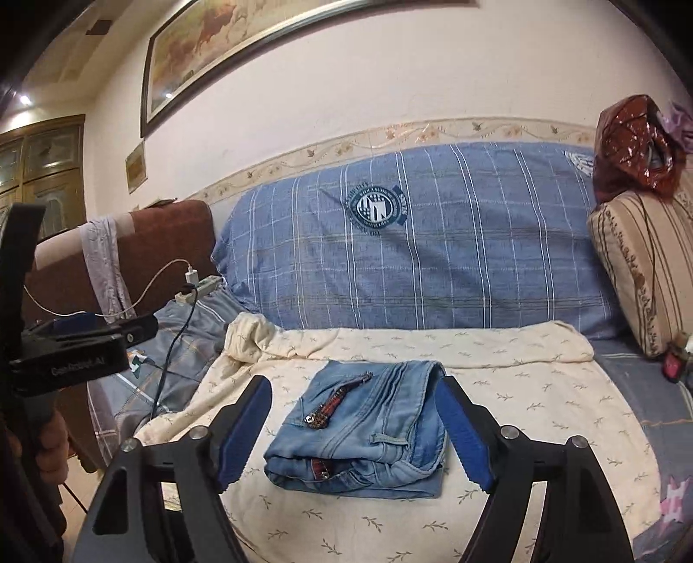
What's the as-the-crow-flies distance from pixel (209, 379) to pixel (302, 464), in mm? -> roughly 352 millimetres
I'd like the distance from the camera to pixel (302, 464). Measure in mm. -> roughly 264 millimetres
What's the camera's distance to pixel (209, 379), in mm? -> roughly 506 millimetres
I need to know which is nearer the camera, pixel (540, 405) or pixel (481, 315). -> pixel (540, 405)
